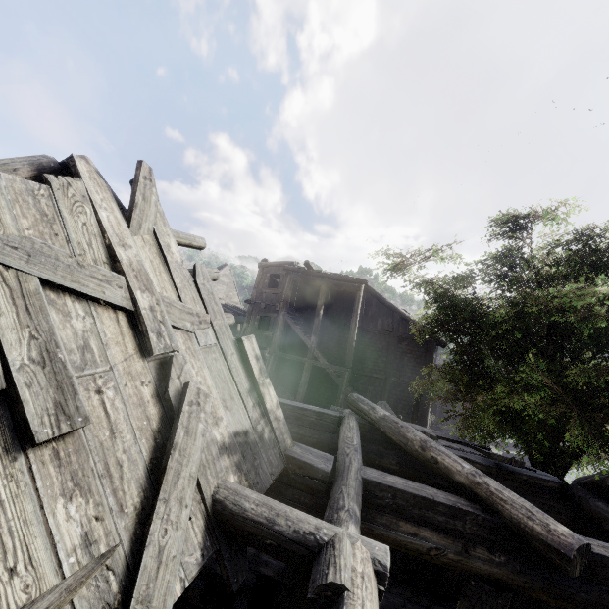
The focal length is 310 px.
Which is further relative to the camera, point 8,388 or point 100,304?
point 100,304

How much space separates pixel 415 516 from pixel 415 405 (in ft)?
41.4

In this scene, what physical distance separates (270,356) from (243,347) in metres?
15.0

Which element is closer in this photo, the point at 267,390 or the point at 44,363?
the point at 44,363

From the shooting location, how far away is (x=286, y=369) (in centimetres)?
2138

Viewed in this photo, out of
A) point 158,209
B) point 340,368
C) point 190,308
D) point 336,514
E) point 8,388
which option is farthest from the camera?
point 340,368

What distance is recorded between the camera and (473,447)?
7.57 m

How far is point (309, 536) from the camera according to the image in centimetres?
297

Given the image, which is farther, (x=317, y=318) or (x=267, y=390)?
(x=317, y=318)

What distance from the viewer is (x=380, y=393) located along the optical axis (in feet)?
66.0

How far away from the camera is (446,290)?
11.1m

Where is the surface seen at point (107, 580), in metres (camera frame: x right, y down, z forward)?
(-1.39, 1.95, 2.20)

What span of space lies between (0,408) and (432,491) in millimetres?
5083

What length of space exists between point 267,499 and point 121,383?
1.88 m

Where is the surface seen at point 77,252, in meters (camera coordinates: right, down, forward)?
(-2.26, -0.51, 3.14)

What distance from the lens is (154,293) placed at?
3.67 meters

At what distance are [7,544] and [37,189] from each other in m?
2.96

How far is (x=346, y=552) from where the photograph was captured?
9.16ft

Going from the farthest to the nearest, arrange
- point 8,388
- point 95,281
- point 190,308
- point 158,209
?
point 158,209, point 190,308, point 95,281, point 8,388

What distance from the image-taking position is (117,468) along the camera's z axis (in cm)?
258

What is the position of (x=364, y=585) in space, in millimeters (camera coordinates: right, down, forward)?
(473, 2226, 2447)

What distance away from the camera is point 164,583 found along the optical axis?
2414 mm

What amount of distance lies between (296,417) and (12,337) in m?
5.74
